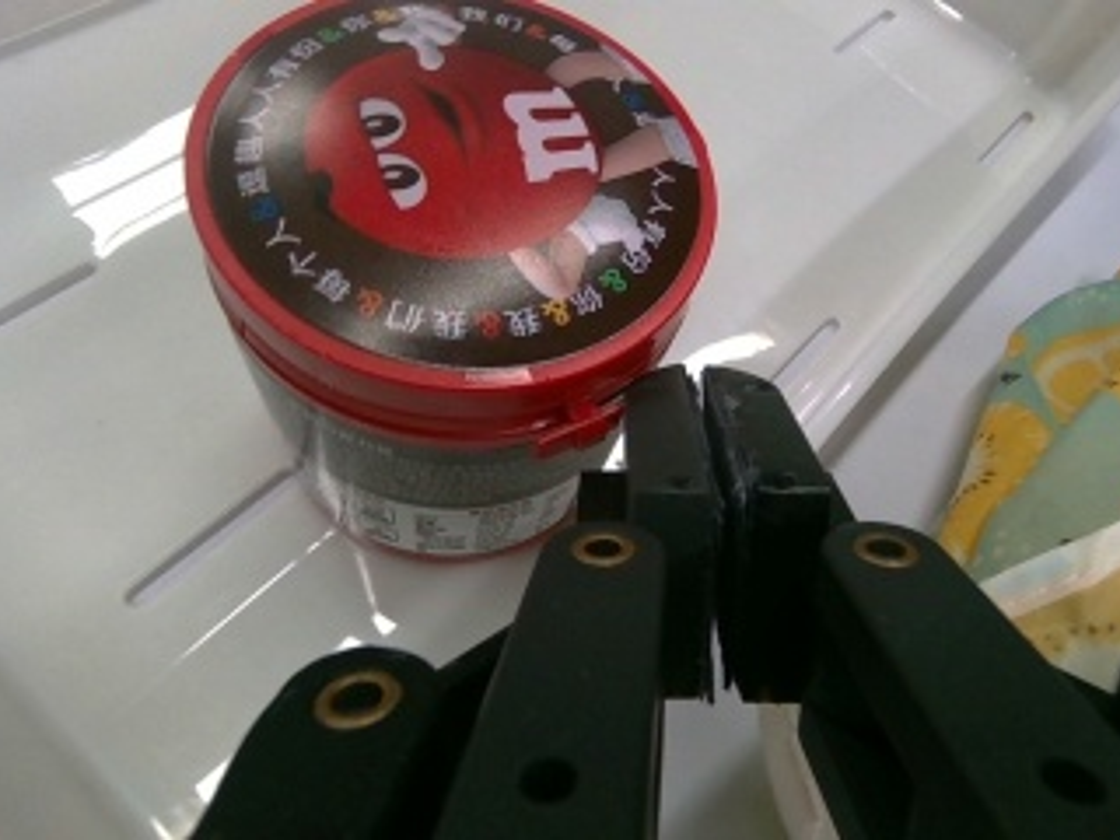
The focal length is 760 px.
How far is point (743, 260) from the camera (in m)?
0.193
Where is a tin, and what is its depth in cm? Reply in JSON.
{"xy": [446, 264], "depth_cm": 8.2}
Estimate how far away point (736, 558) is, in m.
0.081
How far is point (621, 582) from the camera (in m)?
0.067
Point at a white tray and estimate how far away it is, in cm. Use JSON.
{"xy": [33, 526], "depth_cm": 13.7}
